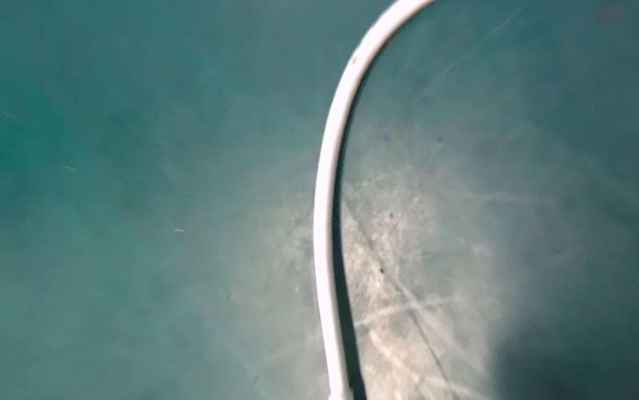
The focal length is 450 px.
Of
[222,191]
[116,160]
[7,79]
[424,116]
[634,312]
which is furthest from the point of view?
[7,79]

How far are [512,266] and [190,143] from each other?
0.104 meters

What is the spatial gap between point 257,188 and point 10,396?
0.416ft

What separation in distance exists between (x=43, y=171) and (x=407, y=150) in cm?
13.4

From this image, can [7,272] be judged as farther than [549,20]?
Yes

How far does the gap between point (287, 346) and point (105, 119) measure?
0.094m

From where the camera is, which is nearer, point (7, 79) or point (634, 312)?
point (634, 312)

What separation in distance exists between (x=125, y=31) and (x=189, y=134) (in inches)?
1.58

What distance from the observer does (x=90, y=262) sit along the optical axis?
17.7 centimetres

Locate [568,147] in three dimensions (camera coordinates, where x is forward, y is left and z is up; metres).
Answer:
(0.098, -0.059, 0.012)

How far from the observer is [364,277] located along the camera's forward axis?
0.414ft

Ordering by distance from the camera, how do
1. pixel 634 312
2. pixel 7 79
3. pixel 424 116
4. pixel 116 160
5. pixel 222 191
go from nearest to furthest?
1. pixel 634 312
2. pixel 424 116
3. pixel 222 191
4. pixel 116 160
5. pixel 7 79

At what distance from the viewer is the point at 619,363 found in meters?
0.093

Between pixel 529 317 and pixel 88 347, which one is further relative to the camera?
pixel 88 347

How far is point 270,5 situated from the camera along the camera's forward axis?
0.460ft

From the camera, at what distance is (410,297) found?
0.119 meters

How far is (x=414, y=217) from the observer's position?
11.8 cm

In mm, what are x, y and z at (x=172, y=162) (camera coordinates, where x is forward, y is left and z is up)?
(159, 43, 11)

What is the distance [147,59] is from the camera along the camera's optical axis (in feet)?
0.537

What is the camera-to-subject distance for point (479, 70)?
109 millimetres

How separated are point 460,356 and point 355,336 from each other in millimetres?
30

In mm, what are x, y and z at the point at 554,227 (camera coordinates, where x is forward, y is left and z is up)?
(100, -57, -6)

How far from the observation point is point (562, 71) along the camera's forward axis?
0.324 feet
